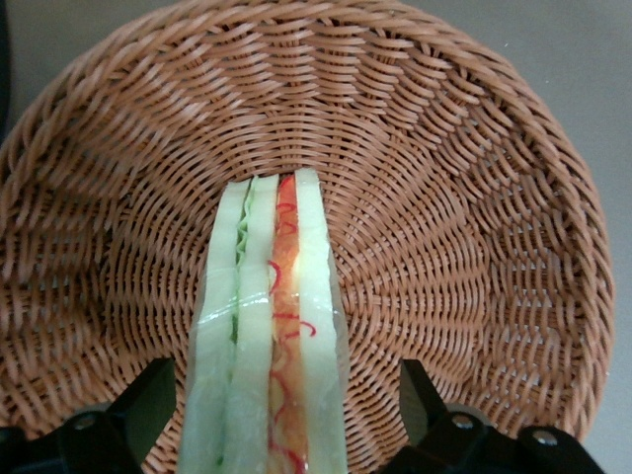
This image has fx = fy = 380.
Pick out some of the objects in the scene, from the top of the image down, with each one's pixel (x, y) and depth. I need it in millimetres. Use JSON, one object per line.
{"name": "brown wicker basket", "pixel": [468, 238], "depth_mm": 212}
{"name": "wrapped sandwich", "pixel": [269, 358], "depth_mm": 126}

